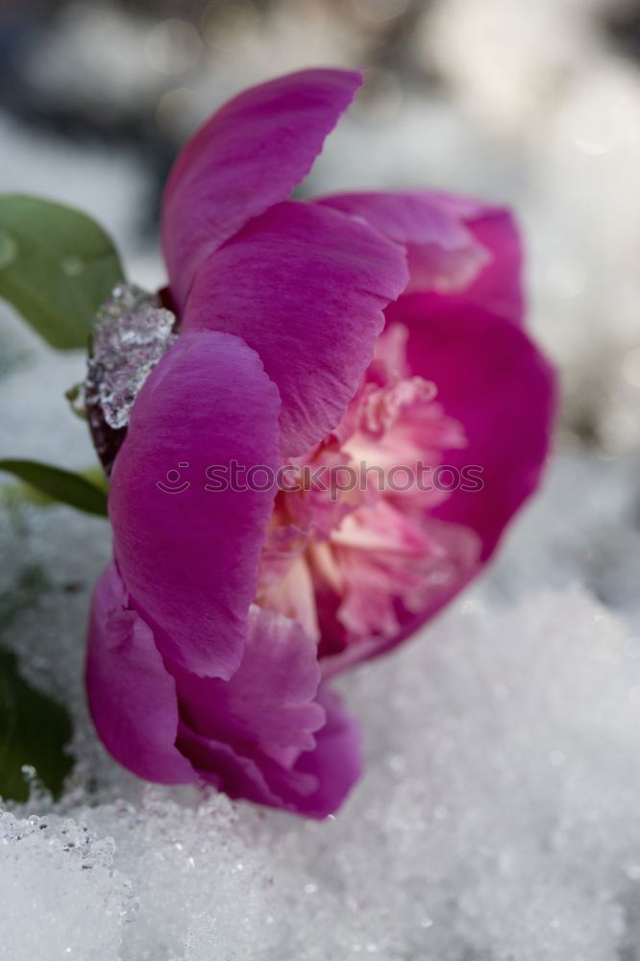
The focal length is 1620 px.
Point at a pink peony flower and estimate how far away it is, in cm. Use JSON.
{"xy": [307, 398], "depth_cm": 20.4}
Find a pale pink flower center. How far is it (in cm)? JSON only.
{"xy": [369, 518], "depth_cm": 24.2}
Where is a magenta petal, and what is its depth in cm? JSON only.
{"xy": [178, 506], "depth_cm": 20.0}
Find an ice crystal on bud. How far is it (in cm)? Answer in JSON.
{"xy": [125, 351], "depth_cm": 22.2}
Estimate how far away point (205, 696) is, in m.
0.210
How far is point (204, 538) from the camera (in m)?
0.198
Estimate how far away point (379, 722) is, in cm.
26.5
